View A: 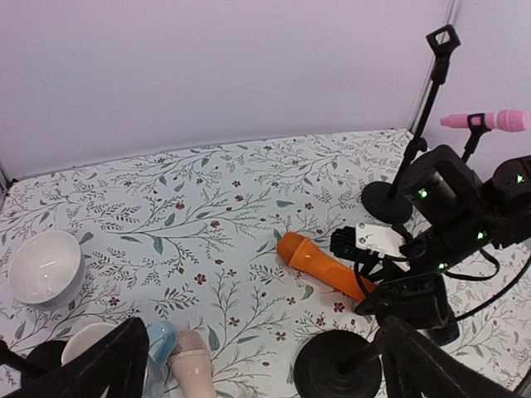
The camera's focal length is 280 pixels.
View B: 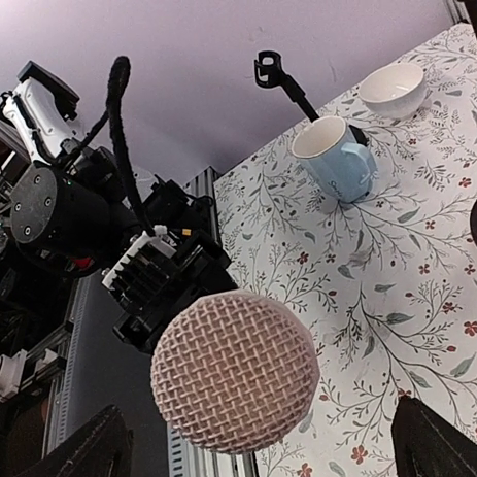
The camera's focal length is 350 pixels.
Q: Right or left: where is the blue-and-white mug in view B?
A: right
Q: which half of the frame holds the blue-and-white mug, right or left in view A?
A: left
